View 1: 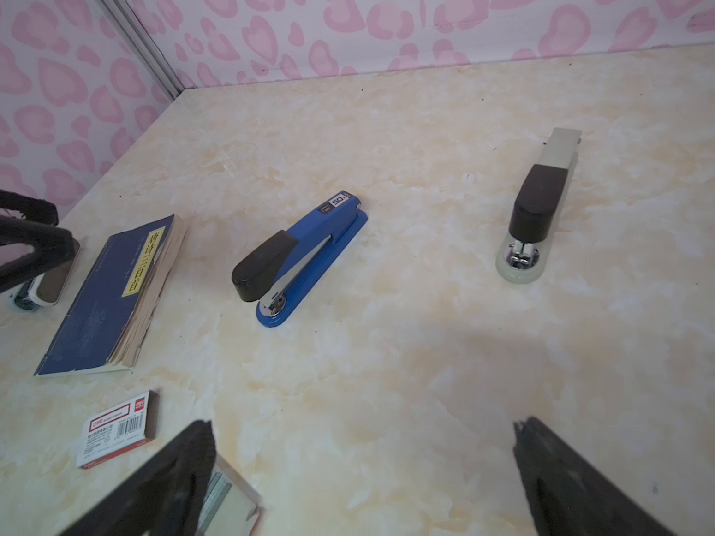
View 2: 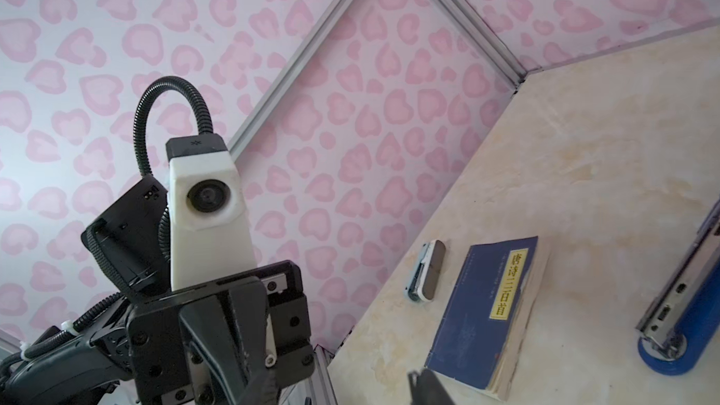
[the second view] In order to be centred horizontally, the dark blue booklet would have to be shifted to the left.
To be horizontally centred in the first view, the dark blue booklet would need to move right.
